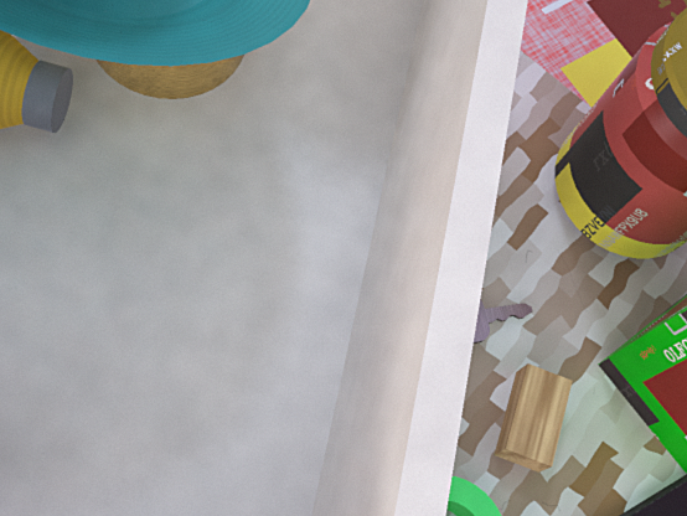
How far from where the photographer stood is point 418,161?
36.8 cm

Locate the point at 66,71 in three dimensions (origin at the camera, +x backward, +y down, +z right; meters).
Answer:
(-0.419, -0.083, -0.123)

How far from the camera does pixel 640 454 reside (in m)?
0.44

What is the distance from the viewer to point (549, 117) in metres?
0.51

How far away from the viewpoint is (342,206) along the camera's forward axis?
459 millimetres

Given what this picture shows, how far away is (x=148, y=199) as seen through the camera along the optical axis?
442 mm

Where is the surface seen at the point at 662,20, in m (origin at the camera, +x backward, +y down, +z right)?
(-0.548, -0.137, 0.185)

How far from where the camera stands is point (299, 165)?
46.3 centimetres

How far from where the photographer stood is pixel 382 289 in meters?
0.37

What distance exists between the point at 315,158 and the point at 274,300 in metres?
0.08

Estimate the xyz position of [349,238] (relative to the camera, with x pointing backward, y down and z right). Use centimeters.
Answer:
(-45.3, -0.9, 0.3)

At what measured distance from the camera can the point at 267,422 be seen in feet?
1.35

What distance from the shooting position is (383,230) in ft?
1.37
